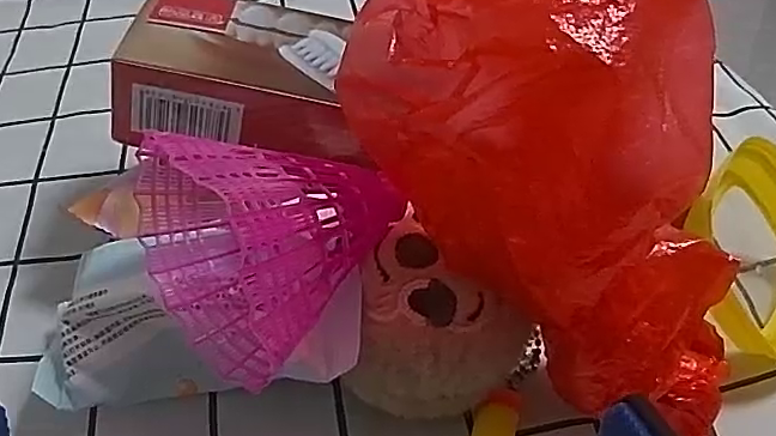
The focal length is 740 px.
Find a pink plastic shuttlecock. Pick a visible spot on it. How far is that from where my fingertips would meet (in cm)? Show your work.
Where the fingertips would meet: at (303, 384), depth ≈ 13.1 cm
Pink plastic shuttlecock: at (254, 236), depth ≈ 16.0 cm
Forward = object depth - fingertip depth = 16.0 - 13.1 = 2.9 cm
Right of the fingertips ≈ -1.1 cm
Down from the fingertips ≈ -2.5 cm
Straight-line distance = sqrt(forward^2 + right^2 + down^2) = sqrt(2.9^2 + (-1.1)^2 + (-2.5)^2) = 4.0 cm
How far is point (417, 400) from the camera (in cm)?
19.6
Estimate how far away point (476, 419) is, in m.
0.21
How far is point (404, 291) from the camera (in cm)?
20.2
